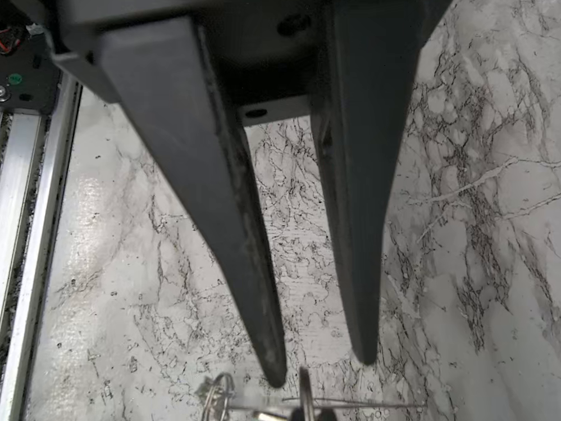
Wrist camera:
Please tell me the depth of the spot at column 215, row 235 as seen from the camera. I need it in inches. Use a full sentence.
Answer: Looking through the camera, the spot at column 215, row 235 is about 3.4 inches away.
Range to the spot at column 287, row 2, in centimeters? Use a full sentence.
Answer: From where the picture was taken, the spot at column 287, row 2 is about 7.5 centimeters away.
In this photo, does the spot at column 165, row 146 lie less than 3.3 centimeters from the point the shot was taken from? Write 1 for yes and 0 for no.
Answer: 0
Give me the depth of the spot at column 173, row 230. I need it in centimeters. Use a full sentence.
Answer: From the viewpoint of this photo, the spot at column 173, row 230 is 34.5 centimeters away.
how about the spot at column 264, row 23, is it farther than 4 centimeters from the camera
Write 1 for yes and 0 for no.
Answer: 1
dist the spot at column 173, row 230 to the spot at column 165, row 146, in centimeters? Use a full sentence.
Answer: The distance separating the spot at column 173, row 230 and the spot at column 165, row 146 is roughly 27.7 centimeters.
